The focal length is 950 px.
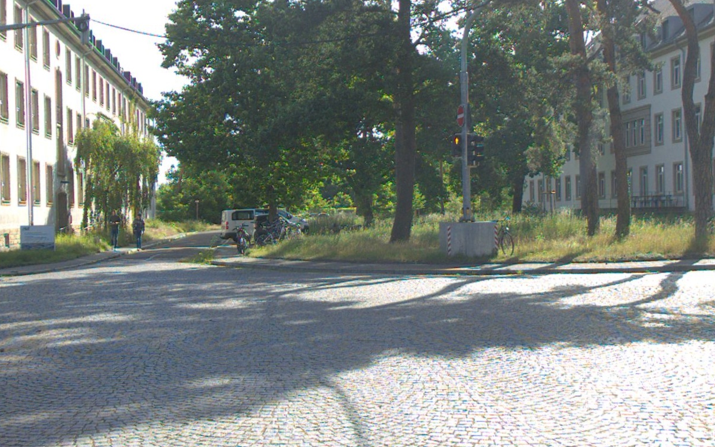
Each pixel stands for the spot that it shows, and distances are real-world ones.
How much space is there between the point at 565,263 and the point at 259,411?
1881cm

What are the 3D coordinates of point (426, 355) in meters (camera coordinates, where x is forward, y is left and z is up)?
(10.13, -0.73, -1.33)

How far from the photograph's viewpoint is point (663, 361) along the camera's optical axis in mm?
9654

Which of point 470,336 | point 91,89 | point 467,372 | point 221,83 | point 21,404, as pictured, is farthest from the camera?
point 91,89

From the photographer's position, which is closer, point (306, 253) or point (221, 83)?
point (306, 253)

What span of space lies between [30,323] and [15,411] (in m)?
6.95

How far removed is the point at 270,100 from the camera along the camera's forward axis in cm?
4417

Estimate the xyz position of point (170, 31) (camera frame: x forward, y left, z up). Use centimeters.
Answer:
(4503, 889, 873)

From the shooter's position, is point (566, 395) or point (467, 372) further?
point (467, 372)

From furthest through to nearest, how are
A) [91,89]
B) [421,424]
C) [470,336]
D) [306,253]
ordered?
1. [91,89]
2. [306,253]
3. [470,336]
4. [421,424]

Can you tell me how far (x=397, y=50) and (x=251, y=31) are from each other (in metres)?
16.4

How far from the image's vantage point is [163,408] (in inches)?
295

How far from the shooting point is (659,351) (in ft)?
33.7

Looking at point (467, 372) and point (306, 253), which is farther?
point (306, 253)

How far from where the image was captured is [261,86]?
144ft

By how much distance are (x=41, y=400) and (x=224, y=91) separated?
1444 inches

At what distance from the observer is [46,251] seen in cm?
3523

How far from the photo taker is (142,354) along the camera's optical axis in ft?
34.3

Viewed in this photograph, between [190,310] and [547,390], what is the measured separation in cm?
838

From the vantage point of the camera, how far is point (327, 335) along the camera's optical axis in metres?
11.9

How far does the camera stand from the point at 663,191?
68.7 metres

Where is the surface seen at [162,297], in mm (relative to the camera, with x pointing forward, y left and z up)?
(17808, 3668, -1328)

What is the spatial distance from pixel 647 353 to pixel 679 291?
7.52 meters
